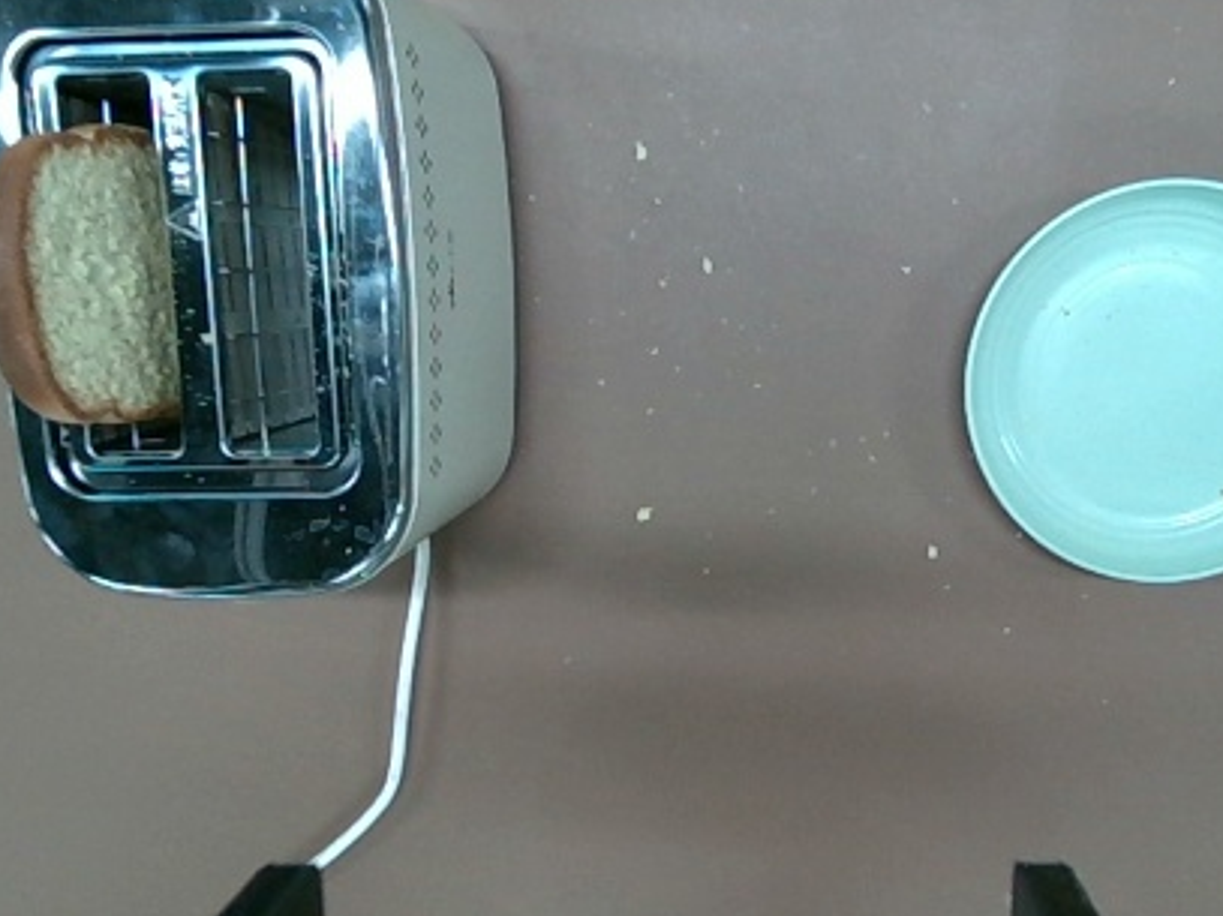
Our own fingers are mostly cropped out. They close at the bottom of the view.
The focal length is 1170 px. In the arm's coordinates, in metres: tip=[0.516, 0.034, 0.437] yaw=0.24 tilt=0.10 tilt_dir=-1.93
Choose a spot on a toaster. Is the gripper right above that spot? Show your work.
Toaster: pixel (320, 106)
Spot straight below the gripper: (776, 419)
Error right in the image ≈ -0.152 m
Error up in the image ≈ 0.139 m
Image right, in the arm's axes = (cos(yaw), sin(yaw)) = (cos(0.24), sin(0.24)) = (0.971, 0.238)
Image up, in the arm's axes = (-sin(yaw), cos(yaw)) = (-0.238, 0.971)
Move = error right × image right + error up × image up = -0.152 × (0.971, 0.238) + 0.139 × (-0.238, 0.971) = (-0.181, 0.099) m
New position = tip + move = (0.516, 0.034) + (-0.181, 0.099) = (0.335, 0.133) m
Distance to move = √((-0.181)² + 0.099²) = 0.206 m
Lined up (within 0.02 m)? 0.206 ≥ 0.02, so no
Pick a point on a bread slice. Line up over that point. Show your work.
Bread slice: pixel (70, 223)
Spot straight below the gripper: (776, 419)
Error right in the image ≈ -0.232 m
Error up in the image ≈ 0.100 m
Image right, in the arm's axes = (cos(yaw), sin(yaw)) = (cos(0.24), sin(0.24)) = (0.971, 0.238)
Image up, in the arm's axes = (-sin(yaw), cos(yaw)) = (-0.238, 0.971)
Move = error right × image right + error up × image up = -0.232 × (0.971, 0.238) + 0.100 × (-0.238, 0.971) = (-0.249, 0.042) m
New position = tip + move = (0.516, 0.034) + (-0.249, 0.042) = (0.267, 0.076) m
Distance to move = √((-0.249)² + 0.042²) = 0.253 m
Lined up already (within 0.02 m)? 0.253 ≥ 0.02, so no
